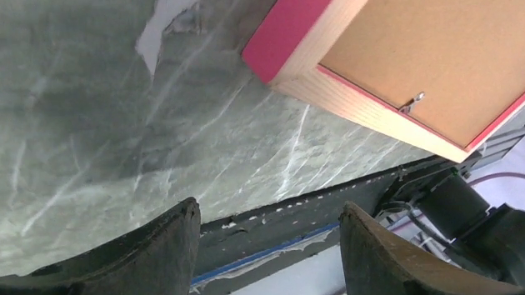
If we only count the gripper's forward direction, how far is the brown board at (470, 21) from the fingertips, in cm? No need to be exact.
10 cm
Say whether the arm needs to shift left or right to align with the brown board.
right
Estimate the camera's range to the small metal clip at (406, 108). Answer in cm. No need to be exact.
22 cm
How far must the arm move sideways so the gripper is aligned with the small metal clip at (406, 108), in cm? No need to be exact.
right by 8 cm
